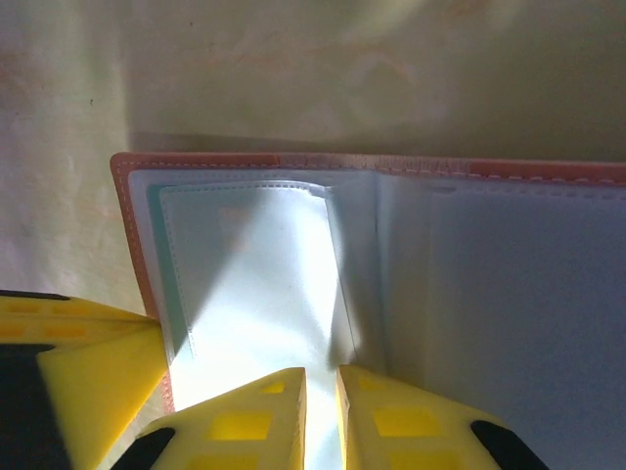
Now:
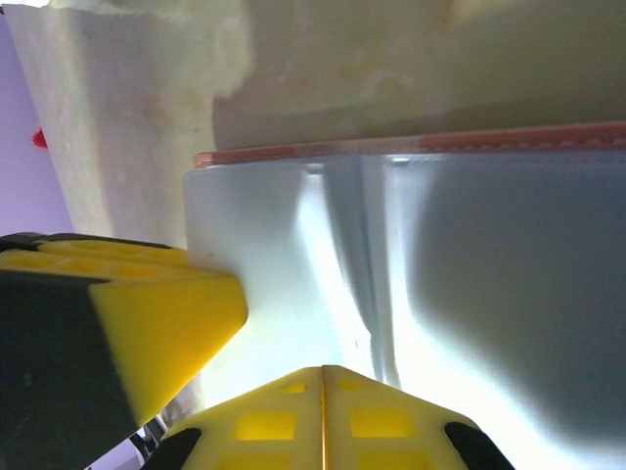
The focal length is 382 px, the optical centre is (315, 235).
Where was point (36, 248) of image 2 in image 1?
out of view
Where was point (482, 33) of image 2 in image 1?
[502, 30]
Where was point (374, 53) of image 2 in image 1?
[368, 34]
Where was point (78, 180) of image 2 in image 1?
out of view
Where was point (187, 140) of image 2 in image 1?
[75, 113]
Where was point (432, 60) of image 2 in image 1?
[440, 51]
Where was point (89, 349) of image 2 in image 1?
moved
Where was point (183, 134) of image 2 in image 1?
[69, 105]
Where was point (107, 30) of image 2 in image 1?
out of view
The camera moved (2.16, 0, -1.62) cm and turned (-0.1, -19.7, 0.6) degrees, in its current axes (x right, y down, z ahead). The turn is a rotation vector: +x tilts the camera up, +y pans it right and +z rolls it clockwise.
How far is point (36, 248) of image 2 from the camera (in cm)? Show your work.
In image 1: out of view, so can't triangulate
Estimated depth ≈ 11.6 cm
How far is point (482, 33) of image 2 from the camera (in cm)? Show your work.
In image 1: (502, 30)
Lens distortion: small
Without the rotation = (502, 30) rotated by (0.1, 19.7, -0.6) degrees = (705, -33)
Parallax in x = 705 - 482 = 223 px
Pixels from centre = 705 - 315 = 390 px
Depth = (focal length · move right - pixels from centre · move ahead) / parallax = (382 · 2.16 - 390 · (-1.62)) / 223 = (825.12 - (-631.8)) / 223 = 1456.92 / 223 = 6.5 cm
